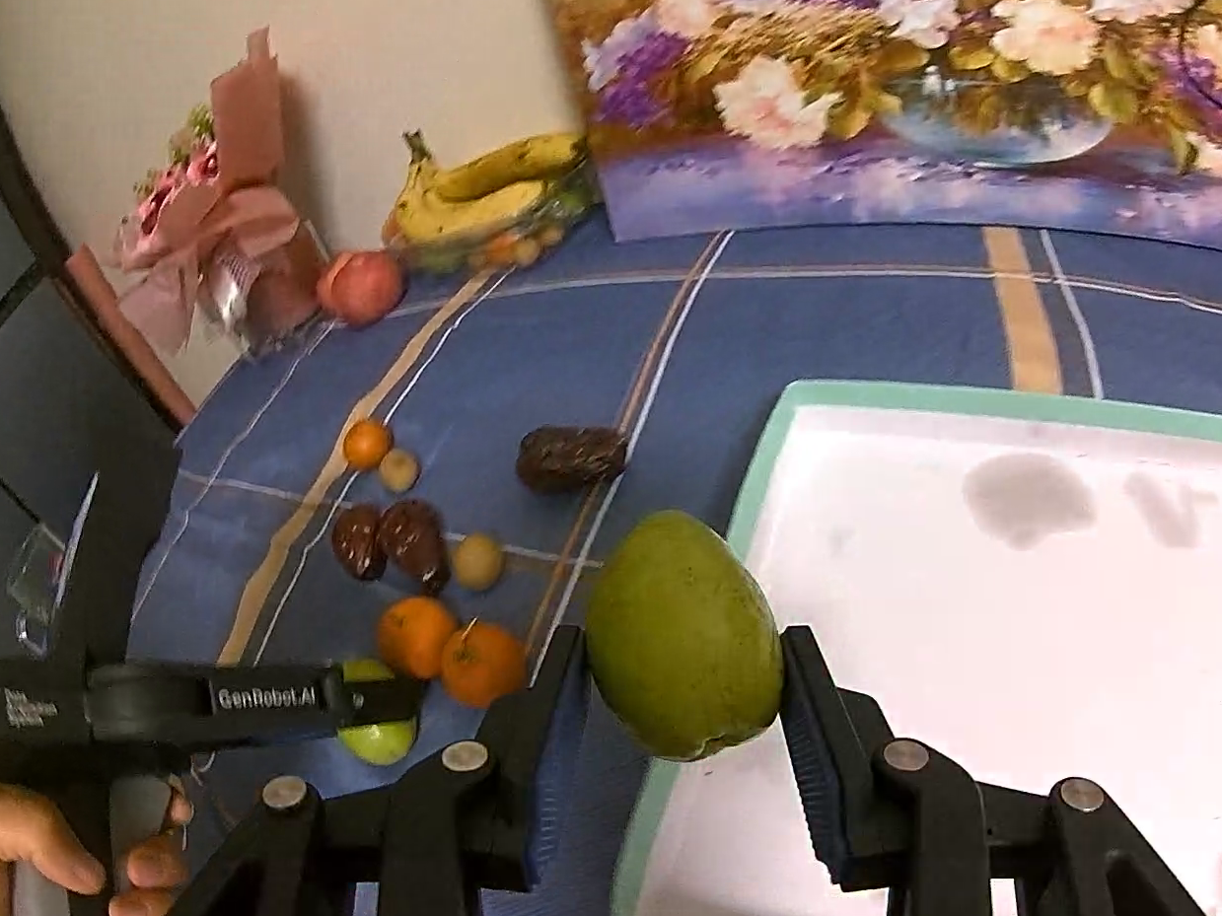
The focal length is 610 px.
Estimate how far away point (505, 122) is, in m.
0.50
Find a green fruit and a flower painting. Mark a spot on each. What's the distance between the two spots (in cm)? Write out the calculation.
Green fruit: pixel (682, 639), depth ≈ 10.2 cm
Flower painting: pixel (814, 16), depth ≈ 31.1 cm
Gap in the image plane ≈ 35.7 cm
Depth gap = 31.1 − 10.2 = 20.9 cm
Straight-line distance = √(gap in the image plane² + depth gap²) = √(35.7² + 20.9²) = 41.4 cm
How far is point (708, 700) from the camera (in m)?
0.10
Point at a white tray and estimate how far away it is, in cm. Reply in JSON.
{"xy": [1142, 599], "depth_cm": 18.4}
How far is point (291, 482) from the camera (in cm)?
39.8
